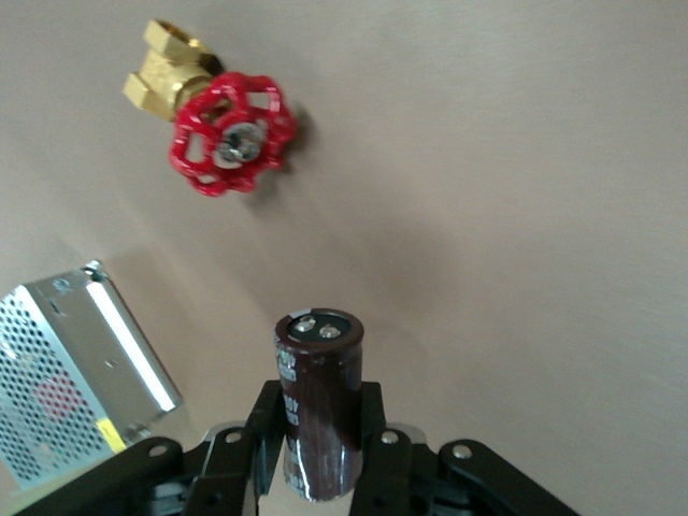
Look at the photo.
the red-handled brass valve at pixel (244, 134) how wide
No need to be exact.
Probably around 5 cm.

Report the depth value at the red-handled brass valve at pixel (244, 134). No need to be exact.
Close to 15 cm.

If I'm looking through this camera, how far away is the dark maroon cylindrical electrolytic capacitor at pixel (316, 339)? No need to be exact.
It's 13 cm away.

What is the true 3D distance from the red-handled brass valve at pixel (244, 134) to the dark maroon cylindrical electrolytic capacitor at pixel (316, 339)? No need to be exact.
Looks like 8 cm.

